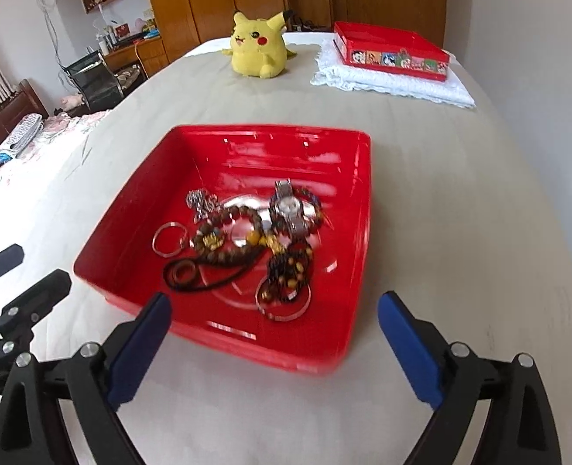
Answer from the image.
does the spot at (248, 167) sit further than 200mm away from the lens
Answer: Yes
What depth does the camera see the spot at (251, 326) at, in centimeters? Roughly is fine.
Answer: 22
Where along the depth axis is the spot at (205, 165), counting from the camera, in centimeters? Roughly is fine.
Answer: 36
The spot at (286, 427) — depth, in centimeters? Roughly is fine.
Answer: 17
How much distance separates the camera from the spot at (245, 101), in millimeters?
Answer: 463
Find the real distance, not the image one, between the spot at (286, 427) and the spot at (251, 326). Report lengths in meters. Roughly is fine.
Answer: 0.09
